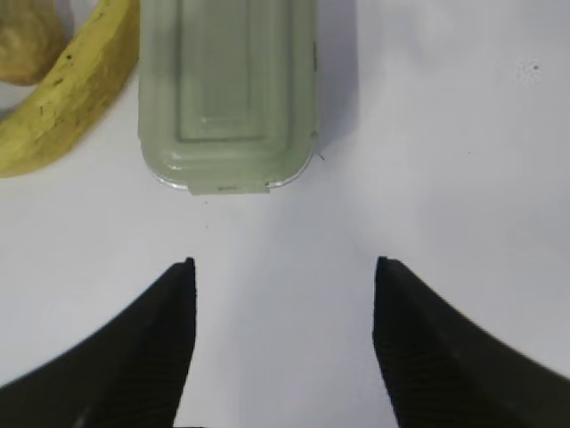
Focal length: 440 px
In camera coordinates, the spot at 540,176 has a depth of 290 mm.
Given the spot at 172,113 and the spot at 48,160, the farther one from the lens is the spot at 48,160.
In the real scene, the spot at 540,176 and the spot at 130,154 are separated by 281 mm, point to point.
